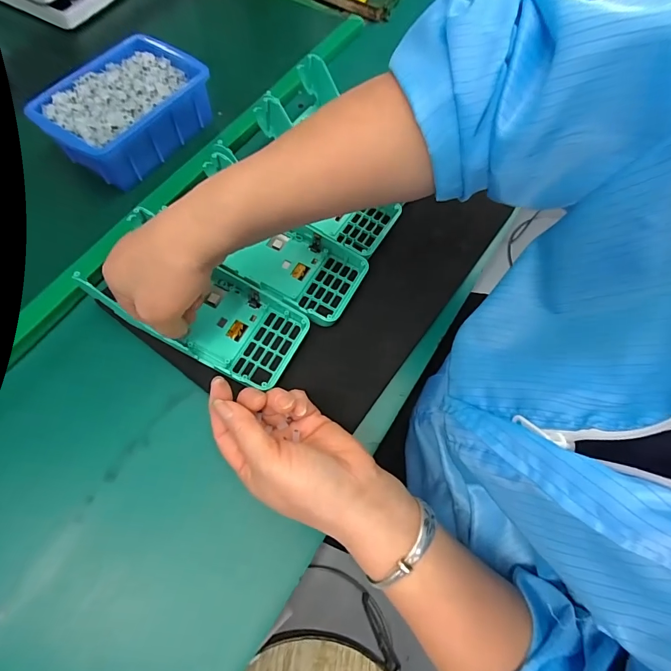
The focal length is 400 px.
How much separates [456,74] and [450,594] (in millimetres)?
289

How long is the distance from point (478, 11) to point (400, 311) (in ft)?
0.734

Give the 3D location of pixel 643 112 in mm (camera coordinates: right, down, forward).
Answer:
(143, -103, 185)

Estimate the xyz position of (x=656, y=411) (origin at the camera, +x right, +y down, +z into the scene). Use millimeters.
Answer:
(133, 32, 166)

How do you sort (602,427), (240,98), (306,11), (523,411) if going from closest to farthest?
(602,427) < (523,411) < (306,11) < (240,98)

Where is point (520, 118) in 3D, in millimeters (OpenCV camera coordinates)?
(95, -111, 205)

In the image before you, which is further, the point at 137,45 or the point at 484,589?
the point at 137,45

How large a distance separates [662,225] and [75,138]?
428 mm

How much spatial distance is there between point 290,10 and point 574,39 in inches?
18.78

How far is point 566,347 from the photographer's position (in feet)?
0.753

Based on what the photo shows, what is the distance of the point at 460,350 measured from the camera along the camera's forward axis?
282 mm

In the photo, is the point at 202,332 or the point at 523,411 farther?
the point at 202,332

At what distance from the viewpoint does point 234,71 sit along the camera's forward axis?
607 millimetres

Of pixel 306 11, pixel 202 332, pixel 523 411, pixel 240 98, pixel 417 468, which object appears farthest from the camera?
pixel 240 98

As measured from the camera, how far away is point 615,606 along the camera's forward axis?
0.179m

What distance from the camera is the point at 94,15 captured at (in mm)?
505

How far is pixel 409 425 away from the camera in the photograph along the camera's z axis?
0.409 m

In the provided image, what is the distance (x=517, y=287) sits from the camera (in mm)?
280

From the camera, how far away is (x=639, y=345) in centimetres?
19.6

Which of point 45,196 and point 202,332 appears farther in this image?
point 45,196

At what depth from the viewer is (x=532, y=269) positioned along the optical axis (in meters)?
0.273

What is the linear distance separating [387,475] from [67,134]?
38.6 cm

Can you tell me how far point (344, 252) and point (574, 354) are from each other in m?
0.212
